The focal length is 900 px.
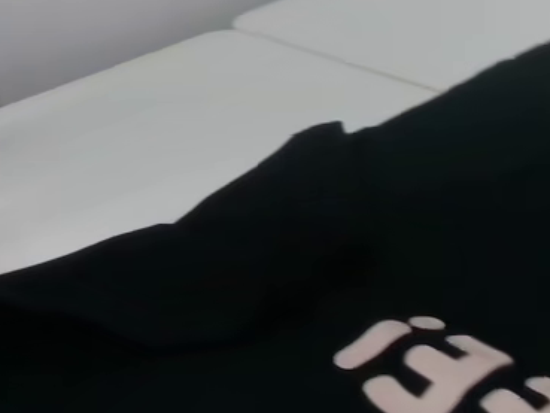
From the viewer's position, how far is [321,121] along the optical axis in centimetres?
59.1

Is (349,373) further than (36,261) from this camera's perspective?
No

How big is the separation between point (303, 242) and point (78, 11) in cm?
43.1

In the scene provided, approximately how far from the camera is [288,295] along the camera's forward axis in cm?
41.9

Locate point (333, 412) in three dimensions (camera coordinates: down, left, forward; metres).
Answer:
(0.079, -0.022, 0.352)

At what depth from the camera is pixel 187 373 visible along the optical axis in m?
0.39

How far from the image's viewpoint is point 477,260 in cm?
41.8

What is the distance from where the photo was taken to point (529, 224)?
17.14 inches

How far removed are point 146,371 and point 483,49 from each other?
376mm

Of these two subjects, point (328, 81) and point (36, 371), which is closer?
point (36, 371)

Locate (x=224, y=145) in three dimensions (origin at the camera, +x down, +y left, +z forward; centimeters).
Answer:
(-4.0, 3.3, 58.8)

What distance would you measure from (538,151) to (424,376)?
7.43 inches

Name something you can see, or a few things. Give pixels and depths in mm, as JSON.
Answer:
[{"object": "shirt", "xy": [376, 294], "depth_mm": 409}]

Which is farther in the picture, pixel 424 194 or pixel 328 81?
pixel 328 81

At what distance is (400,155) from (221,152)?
0.403 ft

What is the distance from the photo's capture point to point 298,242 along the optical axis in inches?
17.94

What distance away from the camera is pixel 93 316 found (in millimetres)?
421

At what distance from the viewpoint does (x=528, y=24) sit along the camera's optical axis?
2.215 ft
